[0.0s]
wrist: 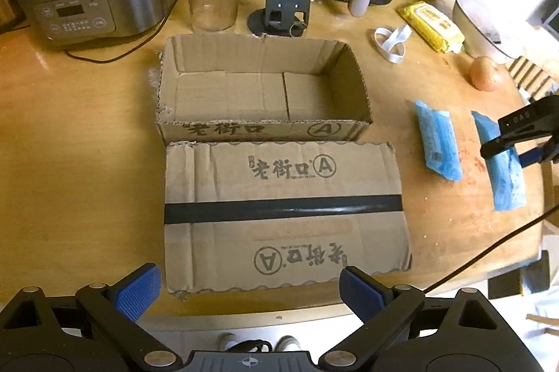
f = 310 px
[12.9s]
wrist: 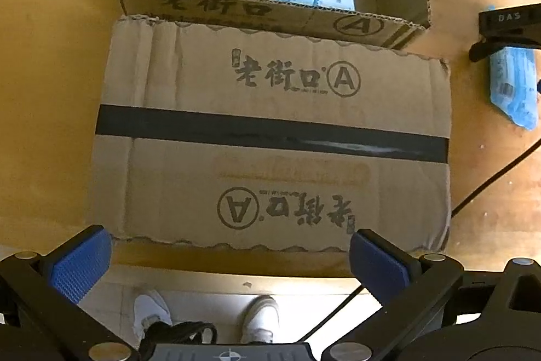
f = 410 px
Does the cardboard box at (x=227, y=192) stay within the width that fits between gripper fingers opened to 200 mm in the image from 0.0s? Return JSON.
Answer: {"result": true}
